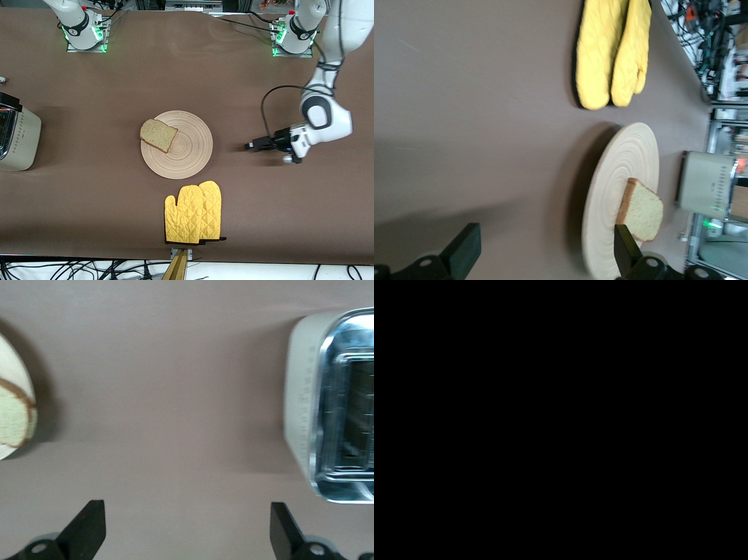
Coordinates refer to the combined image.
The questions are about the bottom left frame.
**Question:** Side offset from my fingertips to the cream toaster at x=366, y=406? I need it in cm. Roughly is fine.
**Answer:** 21 right

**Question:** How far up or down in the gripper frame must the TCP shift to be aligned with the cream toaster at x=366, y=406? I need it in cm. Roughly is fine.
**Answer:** 4 up

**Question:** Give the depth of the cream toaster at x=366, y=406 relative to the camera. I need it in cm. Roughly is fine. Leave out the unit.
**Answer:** 35

